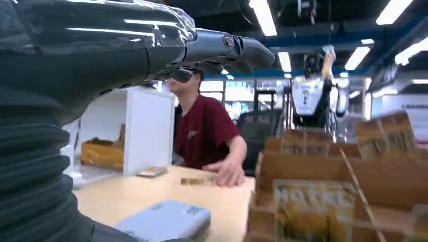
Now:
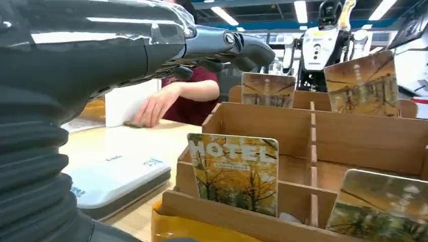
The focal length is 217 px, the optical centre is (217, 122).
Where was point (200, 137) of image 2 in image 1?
[284, 184]
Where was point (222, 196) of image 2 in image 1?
[300, 238]
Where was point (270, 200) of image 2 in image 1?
[344, 239]
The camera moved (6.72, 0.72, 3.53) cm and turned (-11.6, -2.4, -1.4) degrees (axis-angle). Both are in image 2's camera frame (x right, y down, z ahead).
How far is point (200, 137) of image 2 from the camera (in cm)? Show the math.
In image 1: (284, 184)
Lens distortion: small
Without the rotation = (284, 184) rotated by (11.6, 2.4, 1.4) degrees = (290, 141)
Parallax in x = 290 - 200 = 90 px
Pixels from centre = 290 - 217 = 73 px
Depth = (focal length · move right - pixels from centre · move ahead) / parallax = (217 · 6.72 - 73 · 3.53) / 90 = (1458.24 - 257.69) / 90 = 1200.55 / 90 = 13.3 cm
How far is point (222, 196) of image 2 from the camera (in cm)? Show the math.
In image 1: (300, 238)
Lens distortion: small
Without the rotation = (300, 238) rotated by (11.6, 2.4, 1.4) degrees = (301, 190)
Parallax in x = 301 - 222 = 79 px
Pixels from centre = 301 - 217 = 84 px
Depth = (focal length · move right - pixels from centre · move ahead) / parallax = (217 · 6.72 - 84 · 3.53) / 79 = (1458.24 - 296.52) / 79 = 1161.72 / 79 = 14.7 cm
